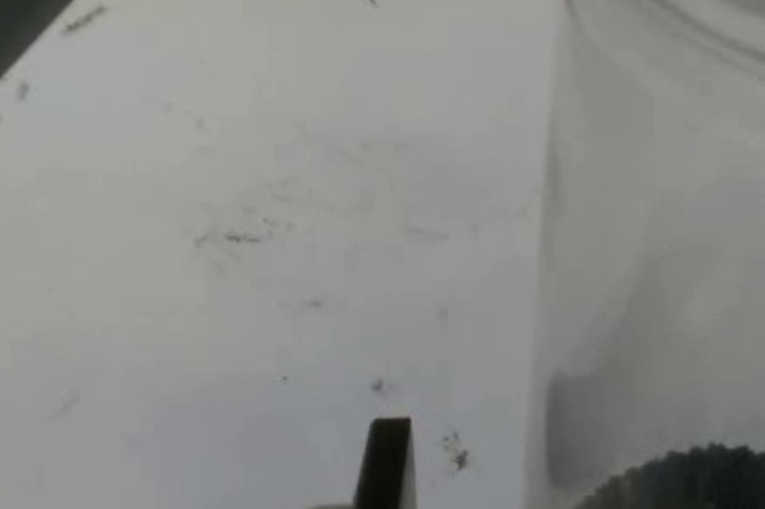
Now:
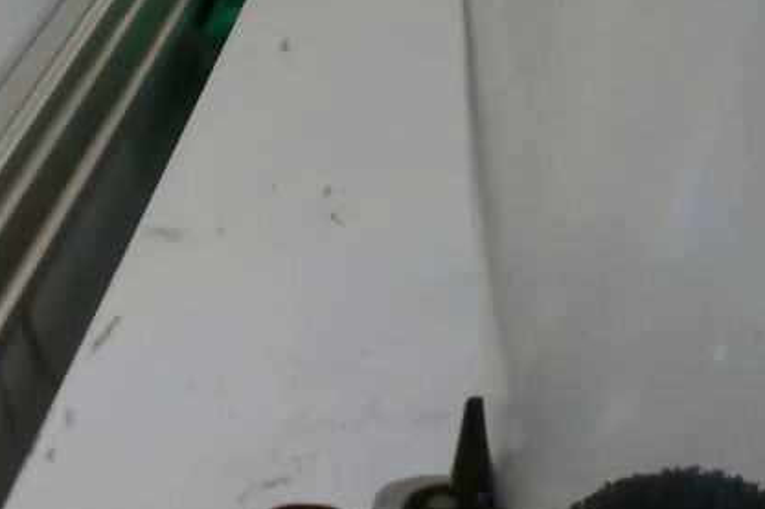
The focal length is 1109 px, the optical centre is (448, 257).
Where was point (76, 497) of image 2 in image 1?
[11, 179]
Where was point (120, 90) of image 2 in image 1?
out of view
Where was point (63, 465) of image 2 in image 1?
[3, 143]
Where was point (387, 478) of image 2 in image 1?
[366, 275]
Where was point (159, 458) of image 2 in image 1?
[115, 172]
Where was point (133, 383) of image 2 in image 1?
[102, 85]
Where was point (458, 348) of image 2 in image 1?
[474, 172]
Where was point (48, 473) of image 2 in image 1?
out of view
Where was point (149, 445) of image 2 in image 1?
[108, 155]
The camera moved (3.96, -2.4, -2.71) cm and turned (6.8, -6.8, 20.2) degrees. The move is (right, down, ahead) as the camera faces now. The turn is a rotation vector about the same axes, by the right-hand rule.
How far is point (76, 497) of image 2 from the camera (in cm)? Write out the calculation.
Same point in image 1: (11, 179)
Lens distortion: small
Without the rotation = (11, 179) rotated by (-6.8, 6.8, -20.2) degrees = (175, 437)
Parallax in x = 175 − 76 = 99 px
Pixels from centre = 175 − 448 = -273 px
Depth = (focal length × move right − pixels from centre × move ahead) / parallax = (1109 × 3.96 − (-273) × (-2.71)) / 99 = (4391.64 − 739.83) / 99 = 3651.81 / 99 = 36.9 cm
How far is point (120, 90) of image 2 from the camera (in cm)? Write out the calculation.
Same point in image 1: out of view, so can't triangulate
Estimated depth ≈ 71.7 cm
